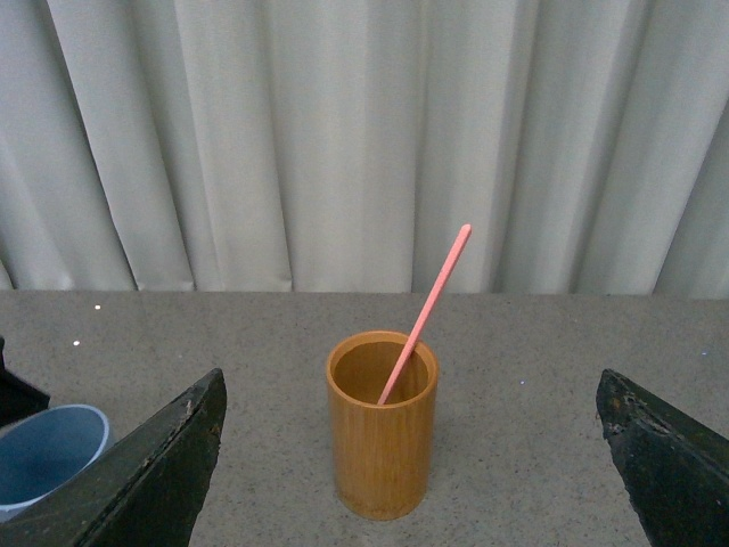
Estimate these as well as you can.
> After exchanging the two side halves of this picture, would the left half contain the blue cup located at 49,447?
no
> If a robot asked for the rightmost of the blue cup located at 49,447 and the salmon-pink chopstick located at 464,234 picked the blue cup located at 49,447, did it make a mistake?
yes
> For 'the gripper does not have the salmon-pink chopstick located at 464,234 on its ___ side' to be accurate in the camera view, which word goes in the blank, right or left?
left
